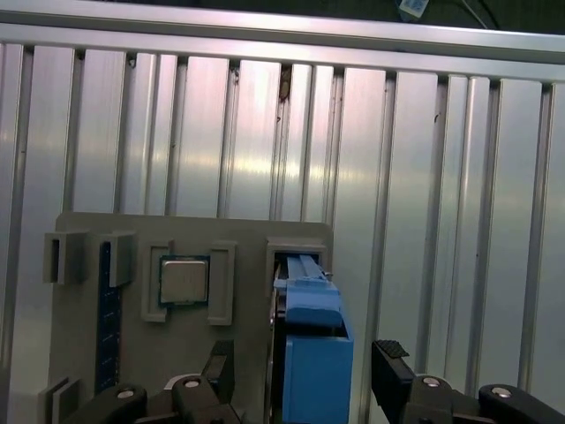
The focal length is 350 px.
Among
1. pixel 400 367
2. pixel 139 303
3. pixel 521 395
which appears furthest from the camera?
pixel 139 303

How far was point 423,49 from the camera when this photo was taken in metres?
0.267

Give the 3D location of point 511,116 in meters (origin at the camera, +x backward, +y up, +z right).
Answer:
(-0.266, 0.077, 0.178)

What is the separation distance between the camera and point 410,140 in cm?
26.7

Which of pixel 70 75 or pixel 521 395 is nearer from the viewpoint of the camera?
pixel 521 395

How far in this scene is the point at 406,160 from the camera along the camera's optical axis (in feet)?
0.877

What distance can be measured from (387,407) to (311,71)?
0.230m

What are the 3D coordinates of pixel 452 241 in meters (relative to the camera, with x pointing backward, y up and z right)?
(-0.267, -0.020, 0.132)

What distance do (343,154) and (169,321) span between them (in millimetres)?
181

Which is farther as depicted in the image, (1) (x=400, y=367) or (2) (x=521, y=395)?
(1) (x=400, y=367)

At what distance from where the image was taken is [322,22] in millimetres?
265

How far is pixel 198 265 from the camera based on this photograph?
0.251 meters

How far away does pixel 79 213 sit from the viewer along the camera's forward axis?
261mm

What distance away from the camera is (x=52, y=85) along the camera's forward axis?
0.882 feet

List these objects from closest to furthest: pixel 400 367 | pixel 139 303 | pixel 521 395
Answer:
pixel 521 395 → pixel 400 367 → pixel 139 303

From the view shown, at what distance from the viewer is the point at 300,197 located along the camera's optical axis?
0.267m

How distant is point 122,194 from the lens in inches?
10.59

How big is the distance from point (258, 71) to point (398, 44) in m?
0.110

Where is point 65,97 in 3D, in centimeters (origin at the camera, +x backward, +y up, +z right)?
(-26.9, 9.2, -16.6)

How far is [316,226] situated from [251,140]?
82 mm

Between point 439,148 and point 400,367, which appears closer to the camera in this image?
point 400,367

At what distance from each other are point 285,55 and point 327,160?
0.283 ft

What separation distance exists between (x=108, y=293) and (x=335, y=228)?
16.9 centimetres
